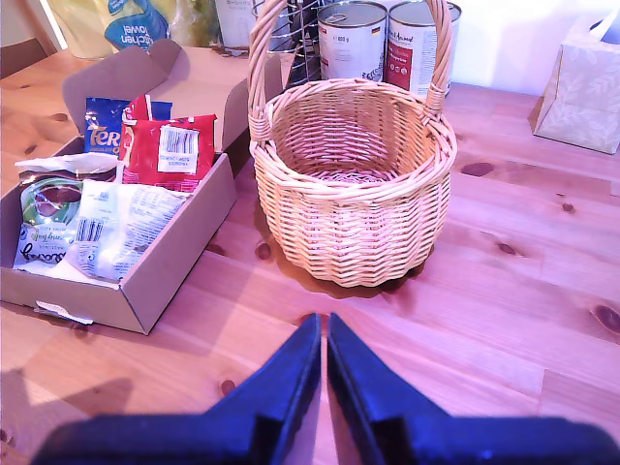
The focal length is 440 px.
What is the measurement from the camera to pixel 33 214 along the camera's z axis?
0.396 meters

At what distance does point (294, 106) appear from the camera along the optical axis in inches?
16.92

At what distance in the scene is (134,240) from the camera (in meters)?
0.394

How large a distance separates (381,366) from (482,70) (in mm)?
657

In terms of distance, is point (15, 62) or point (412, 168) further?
point (15, 62)

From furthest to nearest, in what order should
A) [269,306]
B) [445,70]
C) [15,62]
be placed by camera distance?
[15,62] > [269,306] > [445,70]

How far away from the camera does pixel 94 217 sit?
39.5 centimetres

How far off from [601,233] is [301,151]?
1.143 feet

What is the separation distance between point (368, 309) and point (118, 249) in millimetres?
232

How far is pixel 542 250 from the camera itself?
0.470 metres

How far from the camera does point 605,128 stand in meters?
0.517

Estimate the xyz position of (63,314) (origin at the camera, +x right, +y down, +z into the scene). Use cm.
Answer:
(-21.8, 6.8, 38.0)

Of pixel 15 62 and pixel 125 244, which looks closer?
pixel 125 244

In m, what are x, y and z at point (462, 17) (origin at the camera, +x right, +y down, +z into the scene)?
(0.204, -0.303, 0.616)

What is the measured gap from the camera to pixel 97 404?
0.336 meters

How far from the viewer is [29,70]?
29.08 inches

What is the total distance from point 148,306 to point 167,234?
0.062 metres

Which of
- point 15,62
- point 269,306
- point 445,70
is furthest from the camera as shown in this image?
point 15,62

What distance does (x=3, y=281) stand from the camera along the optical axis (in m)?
0.361

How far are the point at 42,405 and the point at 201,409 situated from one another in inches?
4.71

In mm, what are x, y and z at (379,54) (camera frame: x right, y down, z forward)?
(88, -253, 617)

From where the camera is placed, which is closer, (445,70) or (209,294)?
(445,70)

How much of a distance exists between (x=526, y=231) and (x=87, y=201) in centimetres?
45.1
